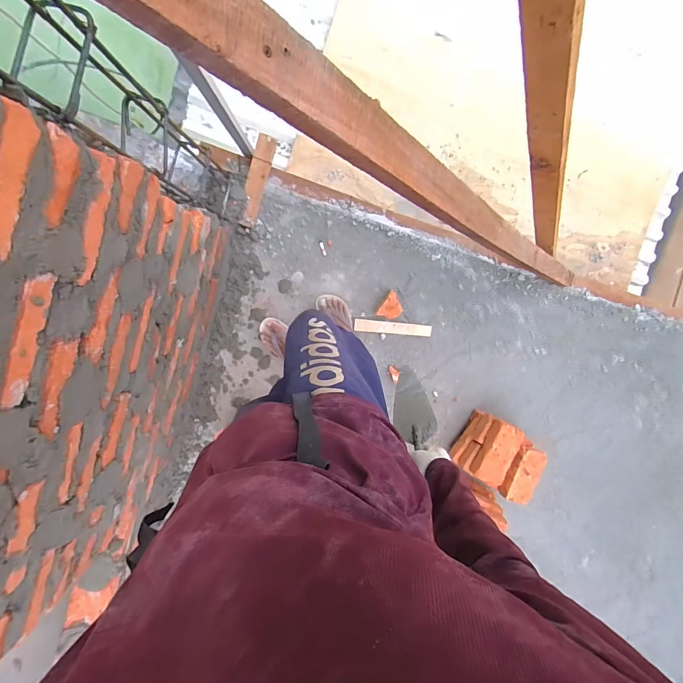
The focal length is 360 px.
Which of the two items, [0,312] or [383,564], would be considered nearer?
[383,564]

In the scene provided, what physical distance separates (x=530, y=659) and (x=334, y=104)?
16.64 inches

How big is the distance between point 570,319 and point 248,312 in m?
1.17

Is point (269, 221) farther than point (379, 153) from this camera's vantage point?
Yes

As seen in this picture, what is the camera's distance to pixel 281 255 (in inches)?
48.20

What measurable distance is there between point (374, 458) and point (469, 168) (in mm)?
2168

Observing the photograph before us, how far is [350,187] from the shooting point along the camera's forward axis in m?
2.09

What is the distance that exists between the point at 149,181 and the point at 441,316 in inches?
37.87

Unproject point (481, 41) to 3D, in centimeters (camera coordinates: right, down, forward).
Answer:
(72.7, -154.4, 176.7)

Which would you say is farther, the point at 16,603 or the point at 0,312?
the point at 16,603

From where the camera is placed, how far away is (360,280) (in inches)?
48.45

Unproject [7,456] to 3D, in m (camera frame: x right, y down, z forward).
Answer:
(-0.439, 0.152, 0.508)

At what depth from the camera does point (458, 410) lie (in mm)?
1332

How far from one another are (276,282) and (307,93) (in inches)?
37.27

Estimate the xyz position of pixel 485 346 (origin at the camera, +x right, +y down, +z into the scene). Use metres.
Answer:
(0.542, 0.019, 1.301)

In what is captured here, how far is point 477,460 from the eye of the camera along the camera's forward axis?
1185mm

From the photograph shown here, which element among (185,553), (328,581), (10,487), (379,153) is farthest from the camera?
(10,487)

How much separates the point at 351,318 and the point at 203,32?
102.6cm

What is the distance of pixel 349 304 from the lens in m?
1.25

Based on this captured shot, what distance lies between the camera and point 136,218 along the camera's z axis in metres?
0.63

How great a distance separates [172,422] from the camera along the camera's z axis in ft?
3.82

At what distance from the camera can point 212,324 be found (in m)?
1.22

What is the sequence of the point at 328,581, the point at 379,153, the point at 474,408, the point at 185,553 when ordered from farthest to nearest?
the point at 474,408 > the point at 379,153 > the point at 185,553 > the point at 328,581
